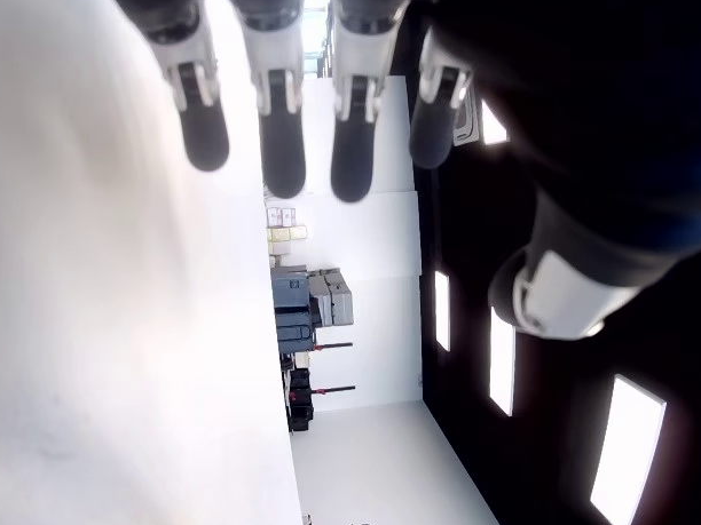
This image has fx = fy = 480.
- The spot at pixel (309, 263) closer than the spot at pixel (664, 388)?
- Nope.
- The spot at pixel (511, 360) from the spot at pixel (428, 243), distance?
- 143 centimetres.
- which one closer to camera, the spot at pixel (511, 360) or the spot at pixel (428, 243)?
- The spot at pixel (511, 360).
- What distance is there between the spot at pixel (309, 263) and the spot at pixel (541, 363)?
- 205 centimetres.
- Is the spot at pixel (667, 430) at a shallower depth than the spot at pixel (541, 363)?
- Yep.
